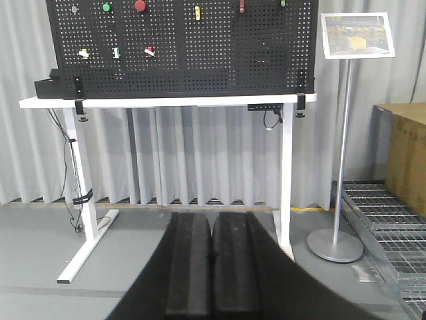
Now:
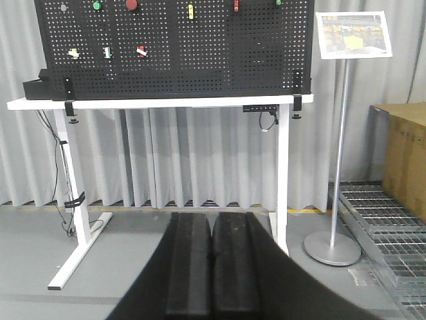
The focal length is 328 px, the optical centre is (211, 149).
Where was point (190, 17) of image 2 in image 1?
[197, 18]
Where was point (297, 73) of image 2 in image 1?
[301, 73]
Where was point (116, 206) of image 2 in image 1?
[122, 203]
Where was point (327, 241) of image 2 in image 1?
[330, 238]
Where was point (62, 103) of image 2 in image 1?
[73, 101]
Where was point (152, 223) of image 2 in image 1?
[157, 220]
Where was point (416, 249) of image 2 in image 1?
[418, 246]
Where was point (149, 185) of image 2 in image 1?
[155, 182]
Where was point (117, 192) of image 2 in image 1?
[123, 189]
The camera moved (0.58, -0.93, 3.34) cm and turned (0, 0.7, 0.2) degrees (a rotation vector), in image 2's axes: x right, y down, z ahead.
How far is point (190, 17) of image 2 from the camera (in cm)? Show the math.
Same point in image 1: (197, 18)
Lens distortion: small
Without the rotation = (197, 18) rotated by (0, -0.7, -0.2) degrees = (193, 18)
Parallax in x = 193 − 190 = 3 px, too small to triangulate
Depth by eye ≈ 118.5 cm
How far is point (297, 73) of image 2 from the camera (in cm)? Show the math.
Same point in image 1: (301, 73)
Lens distortion: small
Without the rotation = (301, 73) rotated by (0, -0.7, -0.2) degrees = (296, 73)
Parallax in x = 296 − 297 = -1 px, too small to triangulate
Depth by eye ≈ 124.4 cm
